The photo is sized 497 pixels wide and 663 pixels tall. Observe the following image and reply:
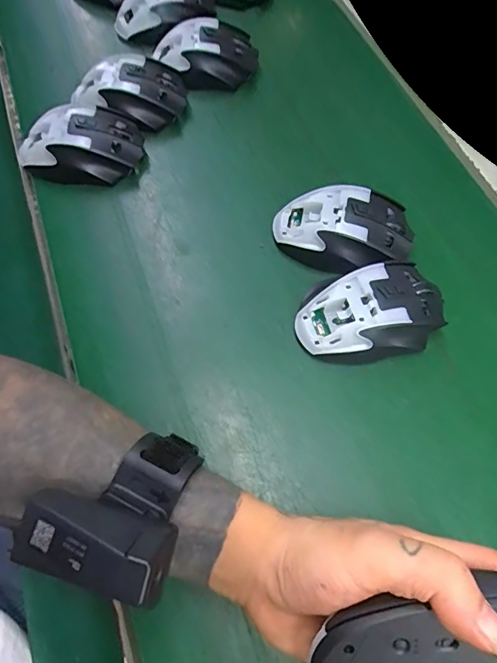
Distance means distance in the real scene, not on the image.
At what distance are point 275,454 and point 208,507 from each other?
9.3 cm

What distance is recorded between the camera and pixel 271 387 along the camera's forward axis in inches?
12.57

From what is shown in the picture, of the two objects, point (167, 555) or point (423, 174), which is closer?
point (167, 555)

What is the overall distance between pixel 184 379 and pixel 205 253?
119mm

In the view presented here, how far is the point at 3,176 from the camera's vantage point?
0.422 metres

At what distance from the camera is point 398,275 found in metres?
0.325

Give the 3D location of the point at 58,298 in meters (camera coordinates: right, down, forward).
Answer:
(-0.161, -0.028, 0.356)

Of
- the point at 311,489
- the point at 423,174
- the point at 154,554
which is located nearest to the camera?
the point at 154,554

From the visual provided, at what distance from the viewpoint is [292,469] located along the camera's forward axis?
0.298 meters

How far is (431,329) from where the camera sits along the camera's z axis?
0.331m

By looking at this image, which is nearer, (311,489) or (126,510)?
(126,510)

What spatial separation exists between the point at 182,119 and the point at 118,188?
110 millimetres

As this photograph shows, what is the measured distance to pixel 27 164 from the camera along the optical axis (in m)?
0.399

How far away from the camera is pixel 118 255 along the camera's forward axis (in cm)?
36.3

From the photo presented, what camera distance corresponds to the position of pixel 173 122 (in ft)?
1.422

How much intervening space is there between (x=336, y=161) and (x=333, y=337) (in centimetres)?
22.1

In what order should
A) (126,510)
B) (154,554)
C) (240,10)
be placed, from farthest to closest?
(240,10) > (126,510) > (154,554)

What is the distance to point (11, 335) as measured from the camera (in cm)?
33.4

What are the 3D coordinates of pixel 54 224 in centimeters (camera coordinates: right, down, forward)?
(-17.6, -9.7, 38.2)

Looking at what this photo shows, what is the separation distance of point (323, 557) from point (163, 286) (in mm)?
241

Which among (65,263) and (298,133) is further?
(298,133)

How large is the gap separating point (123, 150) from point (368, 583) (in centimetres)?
39.4

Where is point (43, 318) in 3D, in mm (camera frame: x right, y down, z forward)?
(-178, -11, 366)
